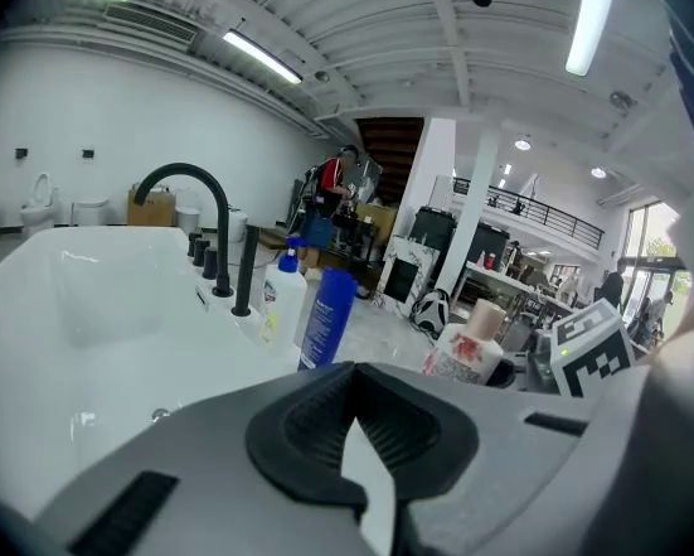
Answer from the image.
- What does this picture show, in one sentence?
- A wide-angle gripper view of a white bathtub with a black faucet and some toiletry bottles, in a large white showroom-like space with people in the background.
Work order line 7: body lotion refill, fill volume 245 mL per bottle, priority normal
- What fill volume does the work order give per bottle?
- 245 mL per bottle
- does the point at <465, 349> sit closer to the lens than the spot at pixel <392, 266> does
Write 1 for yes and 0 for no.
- 1
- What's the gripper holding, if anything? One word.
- Nothing
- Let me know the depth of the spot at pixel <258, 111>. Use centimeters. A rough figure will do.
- It's 264 centimetres away.
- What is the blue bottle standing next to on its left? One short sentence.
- It's next to a white bottle with a blue pump top.
